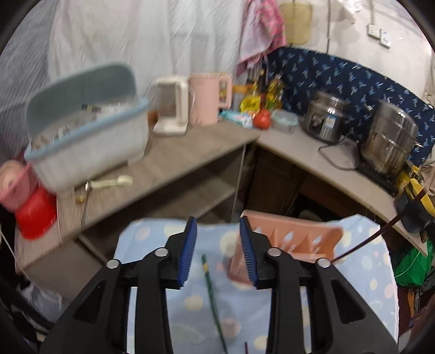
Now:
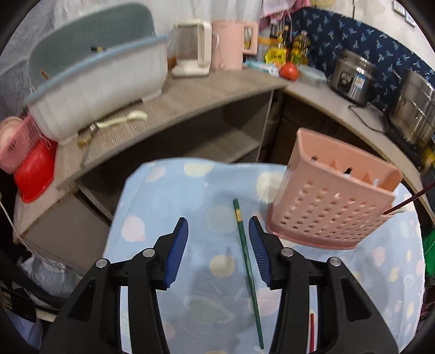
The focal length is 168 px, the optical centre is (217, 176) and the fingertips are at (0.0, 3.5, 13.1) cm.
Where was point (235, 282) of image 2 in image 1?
[203, 315]
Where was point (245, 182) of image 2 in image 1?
[211, 241]
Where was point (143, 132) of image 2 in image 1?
[130, 198]
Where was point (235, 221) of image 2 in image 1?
[203, 272]
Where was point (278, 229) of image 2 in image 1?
[236, 277]
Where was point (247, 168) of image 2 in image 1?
[213, 230]
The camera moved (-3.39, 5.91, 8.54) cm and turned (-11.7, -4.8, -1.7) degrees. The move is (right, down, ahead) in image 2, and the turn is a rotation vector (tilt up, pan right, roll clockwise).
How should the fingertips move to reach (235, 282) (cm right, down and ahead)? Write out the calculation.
Match in image 1: (203, 315)
Lens distortion: too large to triangulate
Depth by eye ≈ 19.0 cm
Right of the camera ≈ 2.3 cm
Down from the camera ≈ 14.1 cm
From the fingertips = (right, down, depth) − fingertips = (2.3, 14.1, 19.0) − (0.0, 3.5, 13.1) = (2.3, 10.6, 5.9) cm
Is that point where the fingertips would close? no
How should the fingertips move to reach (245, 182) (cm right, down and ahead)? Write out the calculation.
Match in image 1: (211, 241)
Lens distortion: too large to triangulate
Depth by eye ≈ 28.9 cm
Right of the camera = (x − centre x) × depth / focal length = (245 − 217) × 28.9 / 168 = 4.8 cm
Down from the camera = (y − centre y) × depth / focal length = (182 − 176) × 28.9 / 168 = 1.0 cm
From the fingertips = (right, down, depth) − fingertips = (4.8, 1.0, 28.9) − (0.0, 3.5, 13.1) = (4.8, -2.5, 15.8) cm
Is that point where the fingertips would close? no
